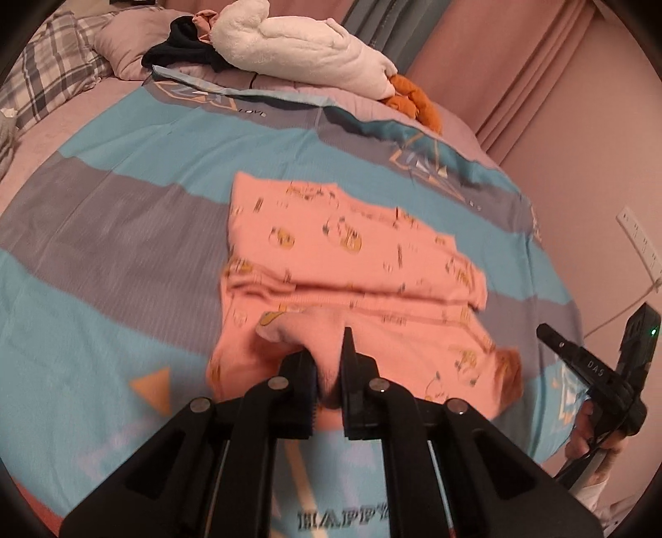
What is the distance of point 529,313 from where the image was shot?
37.1cm

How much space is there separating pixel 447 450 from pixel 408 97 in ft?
2.940

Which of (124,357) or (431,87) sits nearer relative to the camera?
(124,357)

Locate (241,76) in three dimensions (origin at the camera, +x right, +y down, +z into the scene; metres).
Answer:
(-0.223, -0.476, 0.458)

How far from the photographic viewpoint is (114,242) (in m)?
0.171

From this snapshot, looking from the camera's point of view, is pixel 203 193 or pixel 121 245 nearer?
pixel 121 245

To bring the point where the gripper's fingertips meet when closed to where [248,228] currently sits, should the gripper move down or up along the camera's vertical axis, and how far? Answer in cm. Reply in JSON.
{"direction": "up", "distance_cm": 7.3}

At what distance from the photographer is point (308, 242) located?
9.82 inches

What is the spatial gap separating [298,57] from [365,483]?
691 mm

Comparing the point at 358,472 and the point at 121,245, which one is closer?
the point at 358,472

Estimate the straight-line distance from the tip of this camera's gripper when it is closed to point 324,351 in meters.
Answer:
0.032

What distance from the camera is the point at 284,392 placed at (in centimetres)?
7.3

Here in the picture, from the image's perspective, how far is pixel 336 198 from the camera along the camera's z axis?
333mm

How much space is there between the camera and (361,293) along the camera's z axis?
0.249m

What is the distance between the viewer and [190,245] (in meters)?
0.208

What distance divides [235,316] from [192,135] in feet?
1.022

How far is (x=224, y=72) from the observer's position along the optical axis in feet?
1.447

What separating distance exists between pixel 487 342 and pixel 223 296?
30.9 cm

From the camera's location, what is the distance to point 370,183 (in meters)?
0.409

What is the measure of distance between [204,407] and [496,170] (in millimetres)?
883

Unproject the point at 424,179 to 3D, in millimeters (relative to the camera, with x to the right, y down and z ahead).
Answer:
(215, -212, 534)

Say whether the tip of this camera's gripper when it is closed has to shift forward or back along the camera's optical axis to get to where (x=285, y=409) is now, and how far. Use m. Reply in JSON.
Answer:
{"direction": "back", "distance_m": 0.060}

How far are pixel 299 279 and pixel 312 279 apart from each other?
0.013 m

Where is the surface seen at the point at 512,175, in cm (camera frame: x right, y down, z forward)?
(120.4, -63.7, 129.2)

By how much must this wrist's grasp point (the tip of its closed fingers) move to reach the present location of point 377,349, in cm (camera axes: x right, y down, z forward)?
(2.7, 1.2, 1.2)

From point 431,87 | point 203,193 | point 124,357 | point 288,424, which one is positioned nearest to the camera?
point 288,424

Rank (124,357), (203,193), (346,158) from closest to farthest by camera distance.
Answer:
(124,357), (203,193), (346,158)
